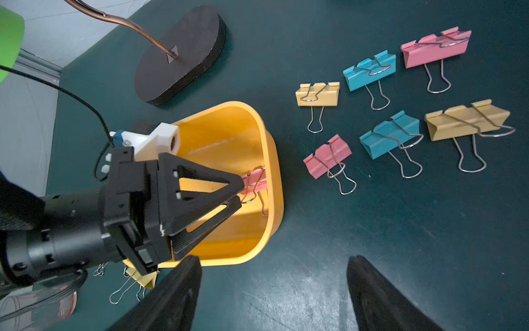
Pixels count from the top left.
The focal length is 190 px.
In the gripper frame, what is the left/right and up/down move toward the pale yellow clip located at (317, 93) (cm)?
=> 5.7 right, 5.8 up
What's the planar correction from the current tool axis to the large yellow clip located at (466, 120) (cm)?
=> 18.2 right, 4.4 up
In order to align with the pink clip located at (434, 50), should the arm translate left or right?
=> right
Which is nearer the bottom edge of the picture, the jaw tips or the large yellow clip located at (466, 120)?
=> the jaw tips
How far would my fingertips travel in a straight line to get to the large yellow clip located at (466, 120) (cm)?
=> 21.6
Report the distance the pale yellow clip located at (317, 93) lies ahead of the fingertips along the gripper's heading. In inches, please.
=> 6.6
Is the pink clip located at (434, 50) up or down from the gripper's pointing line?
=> up
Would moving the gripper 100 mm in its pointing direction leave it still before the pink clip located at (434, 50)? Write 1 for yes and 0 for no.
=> 1
